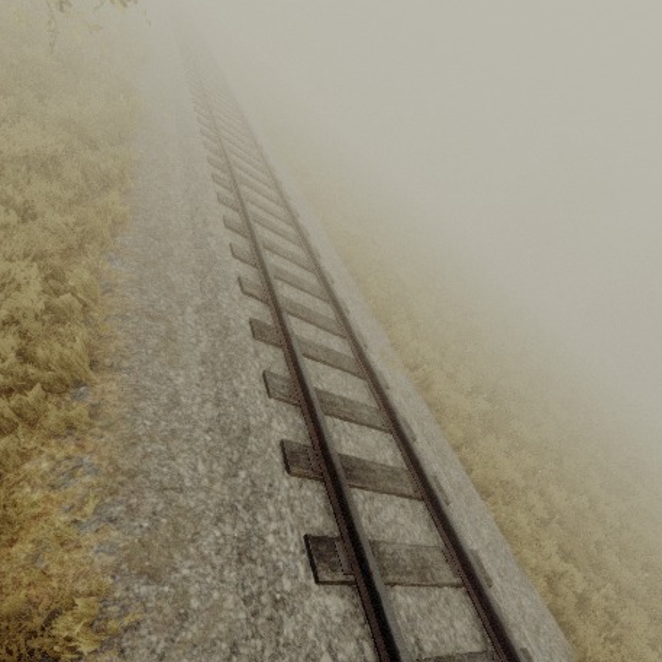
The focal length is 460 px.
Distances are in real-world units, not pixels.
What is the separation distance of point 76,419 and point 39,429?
0.28 metres

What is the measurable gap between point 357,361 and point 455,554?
10.9 feet

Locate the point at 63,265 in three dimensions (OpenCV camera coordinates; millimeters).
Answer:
(-3026, -715, 5520)

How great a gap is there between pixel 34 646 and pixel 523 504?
7311mm

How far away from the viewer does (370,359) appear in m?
7.27

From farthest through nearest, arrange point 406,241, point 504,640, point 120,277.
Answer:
point 406,241 → point 120,277 → point 504,640

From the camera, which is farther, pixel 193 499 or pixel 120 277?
pixel 120 277

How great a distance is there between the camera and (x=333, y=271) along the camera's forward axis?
1088cm

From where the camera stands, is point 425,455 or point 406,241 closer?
point 425,455

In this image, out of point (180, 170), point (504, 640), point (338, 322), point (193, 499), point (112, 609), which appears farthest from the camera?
point (180, 170)

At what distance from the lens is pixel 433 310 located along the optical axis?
1548 centimetres

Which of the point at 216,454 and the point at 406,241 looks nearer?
the point at 216,454

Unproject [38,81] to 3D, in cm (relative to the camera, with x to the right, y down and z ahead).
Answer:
(-535, -453, 924)

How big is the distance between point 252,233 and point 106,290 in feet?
11.3

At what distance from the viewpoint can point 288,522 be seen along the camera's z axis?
396 centimetres

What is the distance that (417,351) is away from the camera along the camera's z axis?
10894 mm

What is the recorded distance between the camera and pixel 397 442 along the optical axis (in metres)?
6.08

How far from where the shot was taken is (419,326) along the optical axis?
12686 millimetres

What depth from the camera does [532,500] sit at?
8134 millimetres

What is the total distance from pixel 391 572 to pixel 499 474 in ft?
13.9

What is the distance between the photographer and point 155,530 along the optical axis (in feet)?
11.0

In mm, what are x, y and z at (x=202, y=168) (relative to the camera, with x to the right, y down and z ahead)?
(-2722, -3419, 10381)
